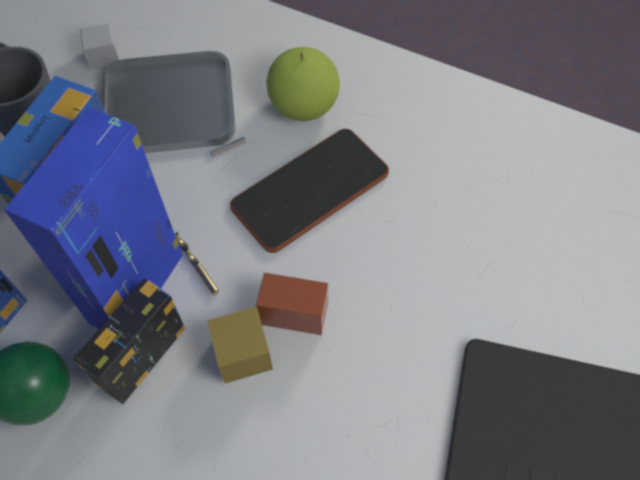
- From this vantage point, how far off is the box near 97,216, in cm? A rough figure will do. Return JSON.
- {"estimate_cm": 50}
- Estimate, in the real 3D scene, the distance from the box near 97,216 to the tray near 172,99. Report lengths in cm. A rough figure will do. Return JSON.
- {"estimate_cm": 29}
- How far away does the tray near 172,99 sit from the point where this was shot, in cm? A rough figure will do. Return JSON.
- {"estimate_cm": 76}
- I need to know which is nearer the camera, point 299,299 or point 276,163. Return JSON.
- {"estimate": "point 299,299"}
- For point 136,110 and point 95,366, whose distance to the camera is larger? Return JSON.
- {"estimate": "point 136,110"}
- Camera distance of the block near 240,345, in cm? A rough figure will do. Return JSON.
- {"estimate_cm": 58}
